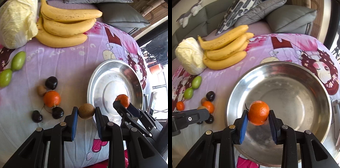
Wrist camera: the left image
Give the depth of the purple cartoon cloth @ x=66, y=62 relative to the camera.
(1) 4 in
(2) 17 in
(3) 8 in
(3)

Where along the depth axis is the brown round kiwi-like fruit @ x=86, y=112, counting from the camera?
(1) 7 in
(2) 4 in
(2)

The brown round kiwi-like fruit @ x=86, y=112 is how far from the purple cartoon cloth @ x=66, y=62?
(1) 6 in
(2) 22 in
(3) 11 in
(4) 44 in
(1)

From where this photo was taken, how far away is the surface at x=69, y=84?
(1) 8 in
(2) 15 in
(1)

At what distance from the camera does the surface at x=31, y=136 appear?
(1) 4 in
(2) 8 in
(3) 2 in
(3)

Which object lies further away from the lens, the surface at x=140, y=113 or the surface at x=65, y=128?
(1) the surface at x=65, y=128
(2) the surface at x=140, y=113
(2)

How far into the scene is the surface at x=44, y=124, counting from the camera?
(1) 6 in
(2) 4 in
(1)

